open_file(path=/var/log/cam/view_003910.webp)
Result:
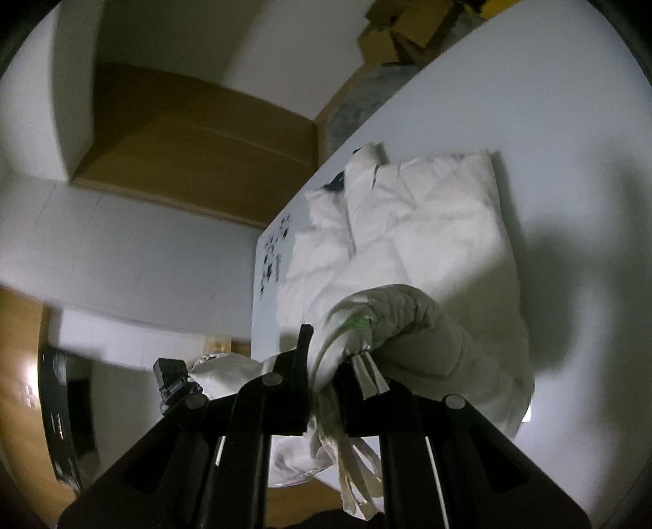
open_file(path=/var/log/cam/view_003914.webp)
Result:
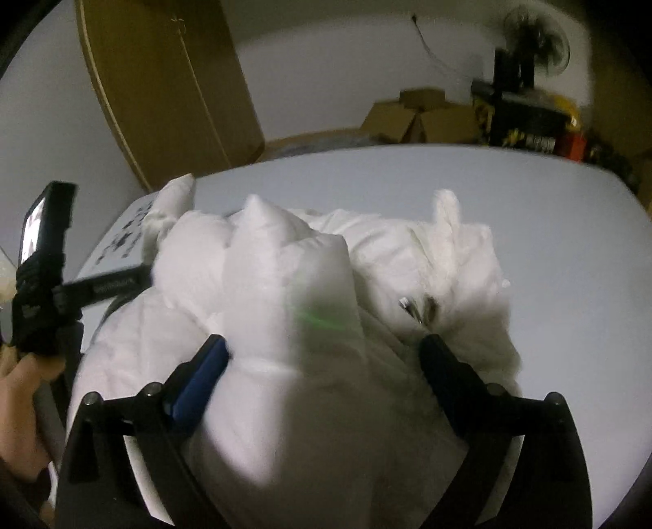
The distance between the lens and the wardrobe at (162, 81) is 55.2 centimeters.
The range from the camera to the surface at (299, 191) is 43.2 centimeters.
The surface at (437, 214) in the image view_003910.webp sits 26.2 centimeters from the camera.
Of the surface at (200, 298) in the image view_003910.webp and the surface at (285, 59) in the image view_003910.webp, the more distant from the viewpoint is the surface at (285, 59) in the image view_003910.webp.
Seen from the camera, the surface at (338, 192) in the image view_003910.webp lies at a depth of 48.5 centimeters.
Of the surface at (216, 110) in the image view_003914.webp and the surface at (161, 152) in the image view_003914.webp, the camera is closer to the surface at (161, 152) in the image view_003914.webp.
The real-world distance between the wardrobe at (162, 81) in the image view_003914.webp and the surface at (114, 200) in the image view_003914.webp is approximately 47.4 centimeters.
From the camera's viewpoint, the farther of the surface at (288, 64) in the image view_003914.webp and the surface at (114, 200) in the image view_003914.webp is the surface at (288, 64) in the image view_003914.webp.
